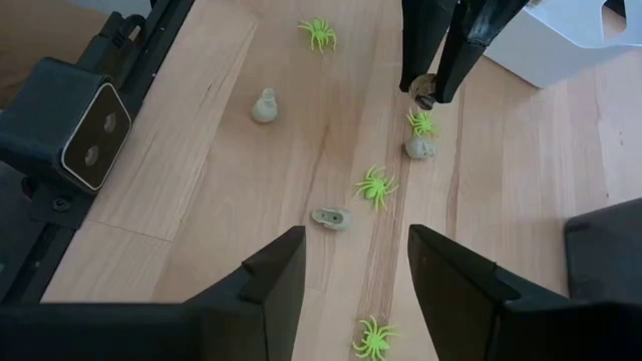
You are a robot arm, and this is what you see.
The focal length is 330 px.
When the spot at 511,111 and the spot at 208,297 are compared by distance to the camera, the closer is the spot at 208,297.
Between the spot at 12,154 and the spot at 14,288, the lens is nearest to the spot at 12,154.
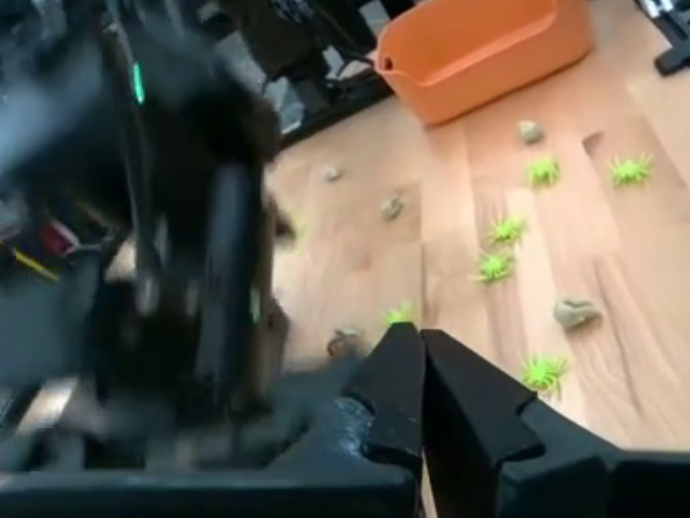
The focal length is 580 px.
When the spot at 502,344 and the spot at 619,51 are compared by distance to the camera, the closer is the spot at 502,344.
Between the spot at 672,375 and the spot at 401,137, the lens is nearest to the spot at 672,375.
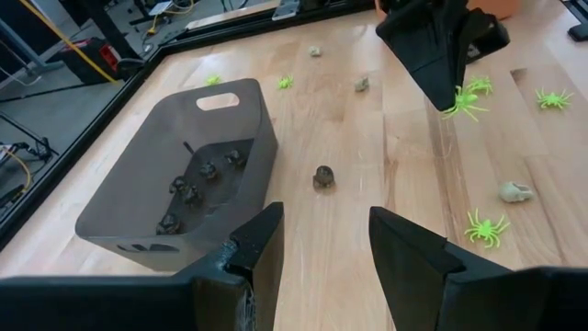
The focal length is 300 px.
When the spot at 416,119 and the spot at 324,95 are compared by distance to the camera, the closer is the spot at 416,119.
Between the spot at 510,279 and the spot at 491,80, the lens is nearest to the spot at 510,279.
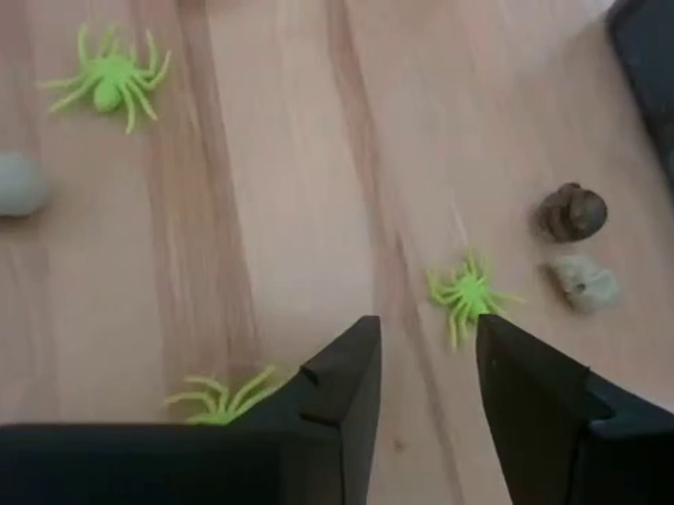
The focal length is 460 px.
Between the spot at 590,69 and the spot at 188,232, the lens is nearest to the spot at 188,232.
